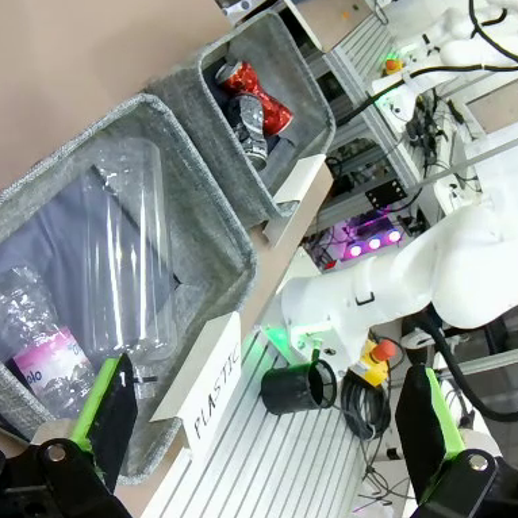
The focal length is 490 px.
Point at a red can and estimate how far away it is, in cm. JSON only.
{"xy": [240, 79], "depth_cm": 60.7}
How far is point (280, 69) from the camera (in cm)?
66.1
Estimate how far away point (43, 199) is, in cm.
42.3
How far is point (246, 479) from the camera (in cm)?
70.3
